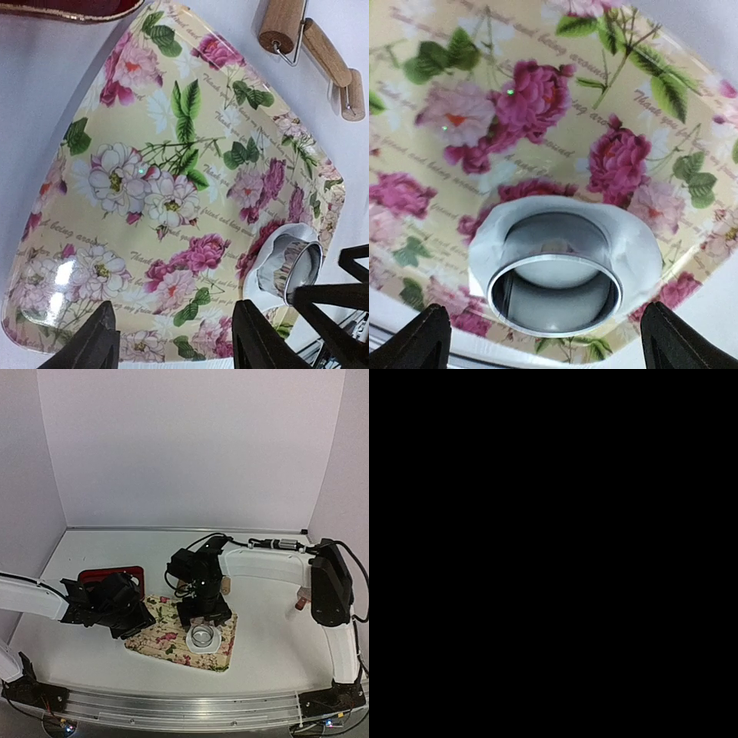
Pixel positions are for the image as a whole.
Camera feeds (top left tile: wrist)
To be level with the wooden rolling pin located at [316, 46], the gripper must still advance 0.178 m.
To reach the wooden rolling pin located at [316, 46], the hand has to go right.
